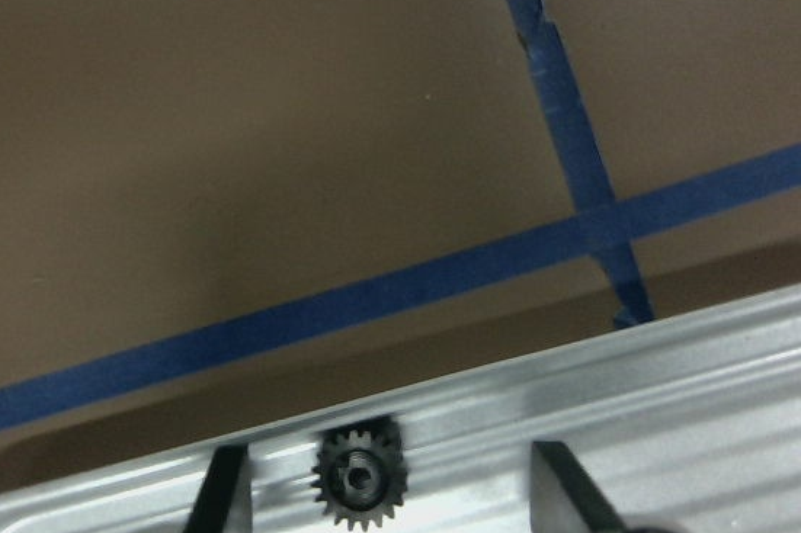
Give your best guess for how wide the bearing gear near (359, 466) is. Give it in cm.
Around 2.0 cm across.

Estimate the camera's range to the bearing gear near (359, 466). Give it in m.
Maybe 0.151 m.

